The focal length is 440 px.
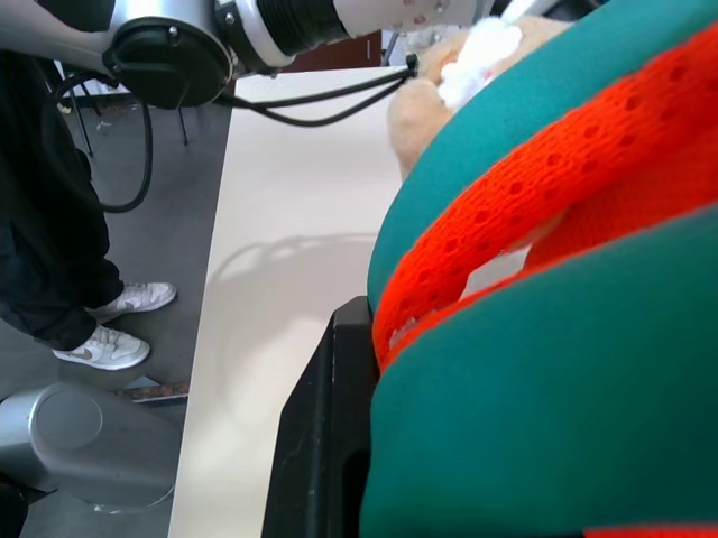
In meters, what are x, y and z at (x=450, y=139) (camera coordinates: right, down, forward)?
(0.014, -0.018, 0.062)

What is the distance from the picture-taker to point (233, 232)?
0.388m

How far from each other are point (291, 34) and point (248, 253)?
0.589ft

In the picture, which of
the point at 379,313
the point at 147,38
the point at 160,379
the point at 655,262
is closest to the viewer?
the point at 655,262

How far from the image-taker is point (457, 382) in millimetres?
54

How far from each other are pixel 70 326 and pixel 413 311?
3.570 ft

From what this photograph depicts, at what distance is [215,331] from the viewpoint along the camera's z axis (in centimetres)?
31.3

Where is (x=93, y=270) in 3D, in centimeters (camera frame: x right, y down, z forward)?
(-58.4, 0.4, 98.8)

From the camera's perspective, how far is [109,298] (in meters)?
1.047

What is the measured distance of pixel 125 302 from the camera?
1.089 meters

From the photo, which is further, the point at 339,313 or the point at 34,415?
the point at 34,415

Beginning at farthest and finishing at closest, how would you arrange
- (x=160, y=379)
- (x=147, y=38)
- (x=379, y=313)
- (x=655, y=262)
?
(x=160, y=379) > (x=147, y=38) > (x=379, y=313) > (x=655, y=262)

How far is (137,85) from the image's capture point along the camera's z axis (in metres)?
0.248

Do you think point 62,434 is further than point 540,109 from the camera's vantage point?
Yes

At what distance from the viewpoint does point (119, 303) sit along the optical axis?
1084 millimetres

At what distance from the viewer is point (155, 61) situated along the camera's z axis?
0.775 ft

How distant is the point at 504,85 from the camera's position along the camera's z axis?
61 mm

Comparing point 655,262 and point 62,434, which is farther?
point 62,434

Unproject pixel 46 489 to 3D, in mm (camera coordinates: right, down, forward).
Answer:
(-239, 172, 340)

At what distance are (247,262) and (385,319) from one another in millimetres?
309

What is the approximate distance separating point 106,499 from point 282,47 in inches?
15.87

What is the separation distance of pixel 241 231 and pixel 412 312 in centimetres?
34.7

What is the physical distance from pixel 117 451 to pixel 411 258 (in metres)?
0.430
